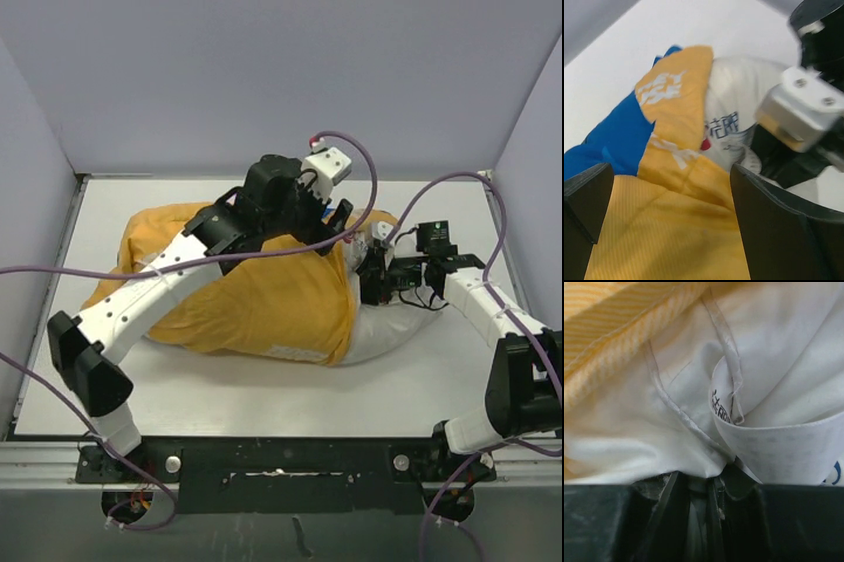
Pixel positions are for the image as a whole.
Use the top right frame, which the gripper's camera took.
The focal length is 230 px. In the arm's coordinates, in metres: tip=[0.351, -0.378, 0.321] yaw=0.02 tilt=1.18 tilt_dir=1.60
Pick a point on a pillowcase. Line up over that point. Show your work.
Pillowcase: pixel (675, 233)
Where the gripper would land: (672, 173)
Error right in the picture ≈ 0.003 m
Error up in the picture ≈ -0.044 m
Picture right, in the arm's axes = (cos(yaw), sin(yaw)) = (cos(0.02), sin(0.02)) = (1.000, 0.020)
Picture up, in the arm's axes = (-sin(yaw), cos(yaw)) = (-0.020, 1.000)
Move = error right × picture right + error up × picture up = 0.003 × (1.000, 0.020) + (-0.044) × (-0.020, 1.000) = (0.004, -0.044) m
Target = tip + move = (0.351, -0.378) + (0.004, -0.044) = (0.355, -0.422) m
Distance to move = √(0.004² + (-0.044)²) = 0.044 m
Lined up before moving (within 0.02 m)? 0.044 ≥ 0.02, so no
